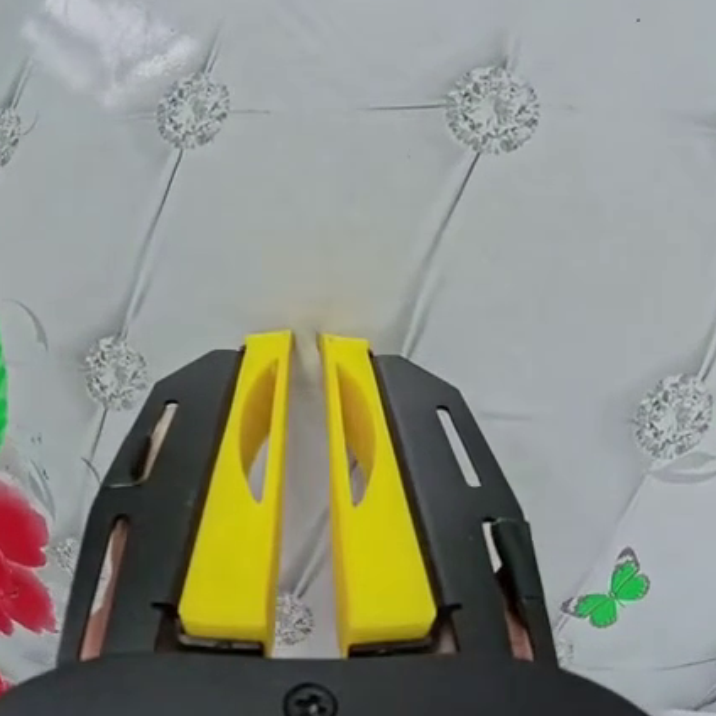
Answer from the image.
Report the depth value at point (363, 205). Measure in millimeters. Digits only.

170

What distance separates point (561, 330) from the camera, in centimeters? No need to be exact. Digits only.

17

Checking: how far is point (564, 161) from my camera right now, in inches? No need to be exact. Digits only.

6

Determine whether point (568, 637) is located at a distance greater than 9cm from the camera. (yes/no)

Yes

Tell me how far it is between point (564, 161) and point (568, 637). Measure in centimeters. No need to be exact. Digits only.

20

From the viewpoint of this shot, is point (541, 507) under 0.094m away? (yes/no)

No

